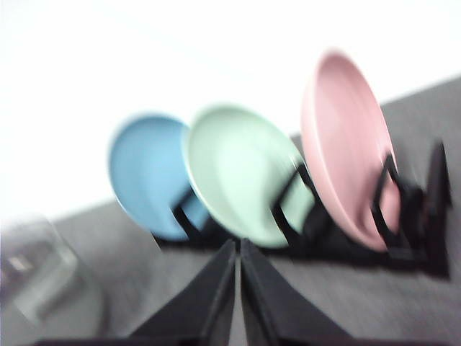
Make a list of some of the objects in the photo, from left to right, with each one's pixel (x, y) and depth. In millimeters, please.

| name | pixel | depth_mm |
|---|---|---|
| blue plate | [148, 174] | 515 |
| light green plate | [238, 161] | 451 |
| pink plate | [346, 143] | 384 |
| black dish rack | [419, 244] | 322 |

